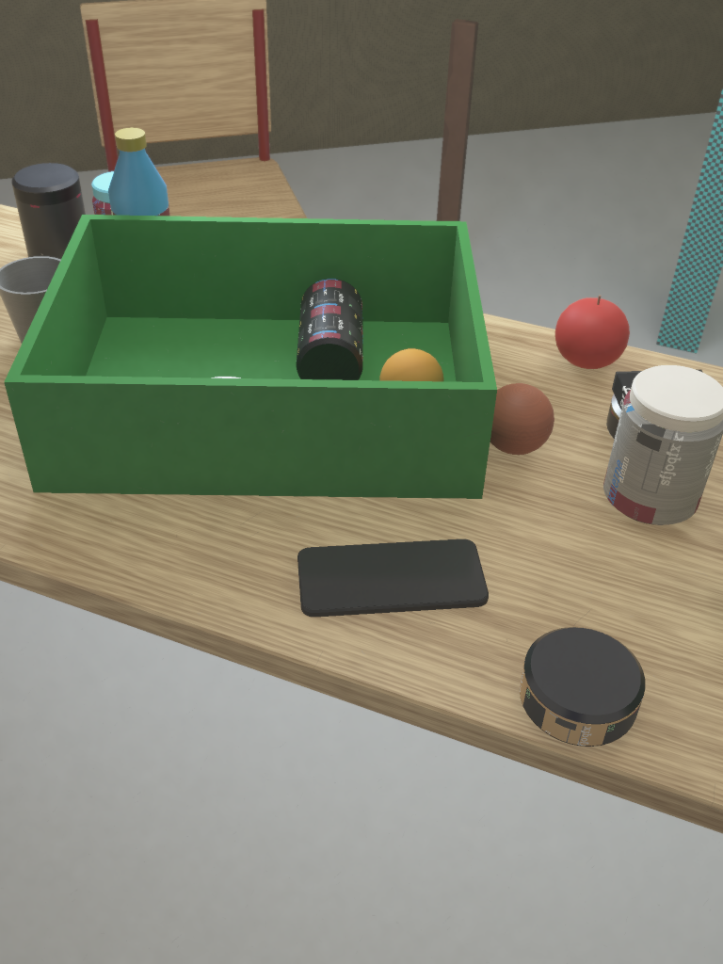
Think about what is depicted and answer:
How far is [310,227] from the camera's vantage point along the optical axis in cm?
101.7

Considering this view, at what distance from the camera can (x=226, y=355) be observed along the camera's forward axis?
1035 mm

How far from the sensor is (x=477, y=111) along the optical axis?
3.80 metres

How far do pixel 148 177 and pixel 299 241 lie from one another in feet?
0.55

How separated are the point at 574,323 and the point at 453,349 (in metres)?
0.13

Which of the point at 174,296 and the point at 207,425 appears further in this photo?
the point at 174,296

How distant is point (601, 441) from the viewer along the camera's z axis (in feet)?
3.09

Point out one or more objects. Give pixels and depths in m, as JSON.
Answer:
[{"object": "can", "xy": [330, 332], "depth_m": 0.951}, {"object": "jar", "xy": [665, 444], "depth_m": 0.793}]

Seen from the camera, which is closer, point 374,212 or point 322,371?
point 322,371

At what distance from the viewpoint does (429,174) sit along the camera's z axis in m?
3.56

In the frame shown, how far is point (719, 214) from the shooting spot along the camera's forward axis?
2.45 metres

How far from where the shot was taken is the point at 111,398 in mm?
803

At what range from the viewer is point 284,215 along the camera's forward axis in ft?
7.49

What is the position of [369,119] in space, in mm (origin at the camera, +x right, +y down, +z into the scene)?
(30, -1370, 3694)

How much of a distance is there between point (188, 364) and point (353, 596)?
1.209 ft

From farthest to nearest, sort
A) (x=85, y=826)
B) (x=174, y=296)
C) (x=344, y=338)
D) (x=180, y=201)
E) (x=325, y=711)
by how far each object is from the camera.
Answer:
(x=180, y=201), (x=325, y=711), (x=85, y=826), (x=174, y=296), (x=344, y=338)

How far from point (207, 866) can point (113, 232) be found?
1029 millimetres

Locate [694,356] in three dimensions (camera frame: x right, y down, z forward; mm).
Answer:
(919, -347, 2702)
